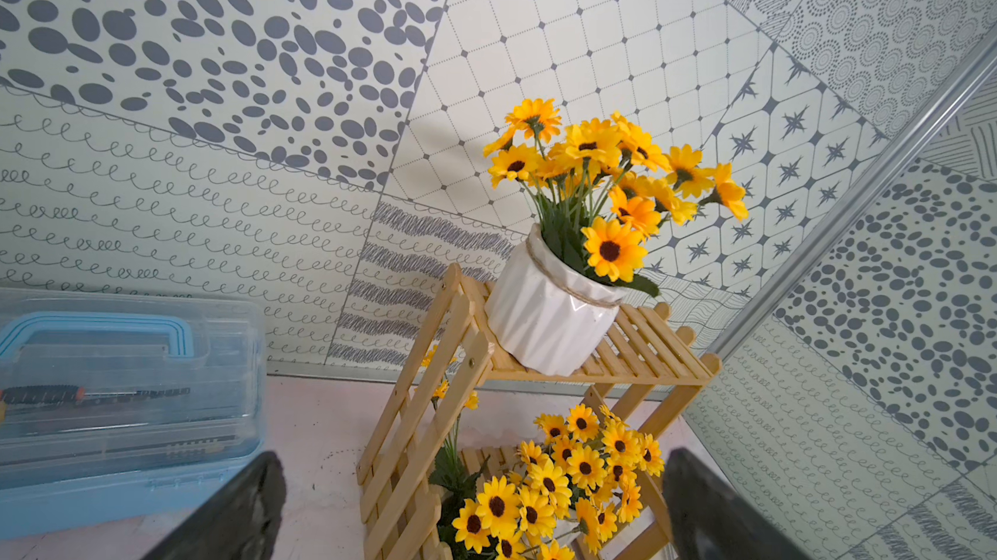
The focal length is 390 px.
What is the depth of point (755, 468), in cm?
78.3
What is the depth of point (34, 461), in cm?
29.1
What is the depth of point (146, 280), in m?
0.45
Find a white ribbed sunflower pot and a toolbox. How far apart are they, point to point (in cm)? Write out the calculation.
White ribbed sunflower pot: at (549, 311), depth: about 27.4 cm
Toolbox: at (92, 401), depth: about 32.7 cm
Gap in the image plane: about 37.8 cm
Depth gap = 32.7 - 27.4 = 5.3 cm
Total distance = sqrt(gap in the image plane^2 + depth gap^2) = sqrt(37.8^2 + 5.3^2) = 38.2 cm
